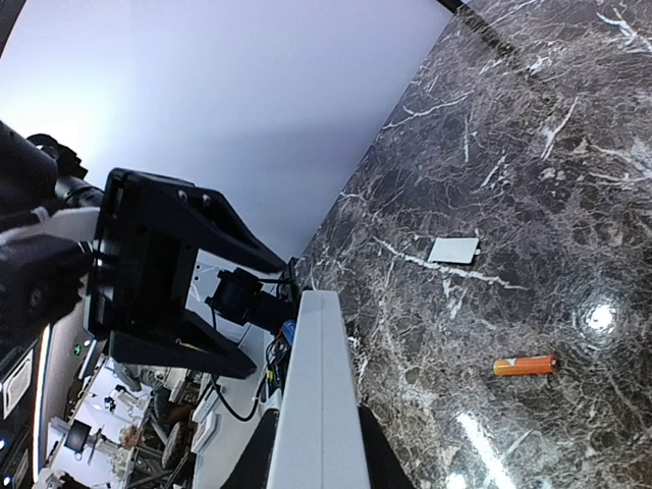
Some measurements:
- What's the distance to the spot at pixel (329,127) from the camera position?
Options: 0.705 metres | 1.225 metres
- 0.705 metres
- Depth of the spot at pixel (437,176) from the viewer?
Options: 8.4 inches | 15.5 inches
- 15.5 inches
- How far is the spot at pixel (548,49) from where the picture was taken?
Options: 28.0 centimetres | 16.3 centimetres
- 28.0 centimetres
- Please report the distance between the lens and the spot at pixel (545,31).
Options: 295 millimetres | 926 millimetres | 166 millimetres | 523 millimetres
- 295 millimetres
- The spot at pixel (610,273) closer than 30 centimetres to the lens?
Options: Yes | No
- Yes
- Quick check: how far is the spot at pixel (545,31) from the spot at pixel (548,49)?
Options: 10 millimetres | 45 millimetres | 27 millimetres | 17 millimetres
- 45 millimetres
